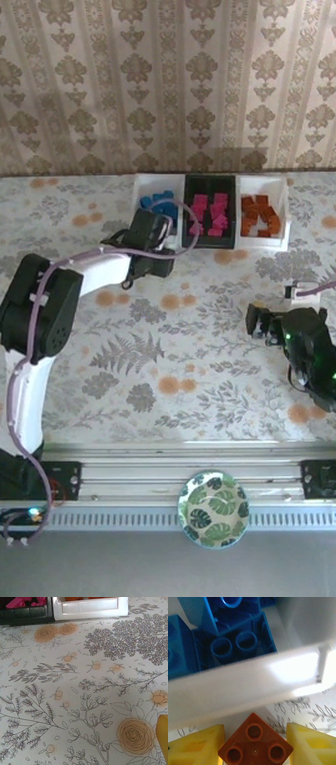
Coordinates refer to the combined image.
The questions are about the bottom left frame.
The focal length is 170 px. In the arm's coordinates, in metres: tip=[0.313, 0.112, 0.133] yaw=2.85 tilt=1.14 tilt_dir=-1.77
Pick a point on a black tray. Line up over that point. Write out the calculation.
Black tray: pixel (22, 618)
Going straight down, the gripper lands at: (100, 762)
Gap right in the picture ~ -0.104 m
Gap up in the picture ~ 0.210 m
Picture right, in the arm's axes = (cos(yaw), sin(yaw)) = (cos(2.85), sin(2.85)) = (-0.958, 0.287)
Picture up, in the arm's axes = (-sin(yaw), cos(yaw)) = (-0.287, -0.958)
Move = gap right * picture right + gap up * picture up = -0.104 * (-0.958, 0.287) + 0.210 * (-0.287, -0.958) = (0.039, -0.231) m
Target = tip + move = (0.313, 0.112) + (0.039, -0.231) = (0.352, -0.119) m
Distance to move = sqrt(0.039**2 + (-0.231)**2) = 0.234 m
Lined up before moving (within 0.02 m)? 0.234 >= 0.02, so no
